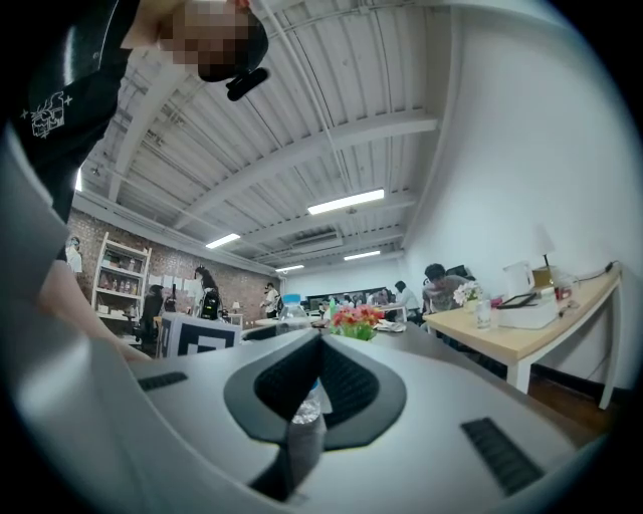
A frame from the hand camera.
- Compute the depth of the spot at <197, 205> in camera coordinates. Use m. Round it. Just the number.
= 2.45
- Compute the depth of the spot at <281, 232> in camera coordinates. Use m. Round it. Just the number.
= 3.79
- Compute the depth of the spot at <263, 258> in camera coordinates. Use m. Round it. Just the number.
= 5.35
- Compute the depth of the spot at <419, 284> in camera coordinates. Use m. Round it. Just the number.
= 3.87
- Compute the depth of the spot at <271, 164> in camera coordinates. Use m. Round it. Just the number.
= 1.86
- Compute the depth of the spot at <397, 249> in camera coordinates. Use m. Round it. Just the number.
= 4.99
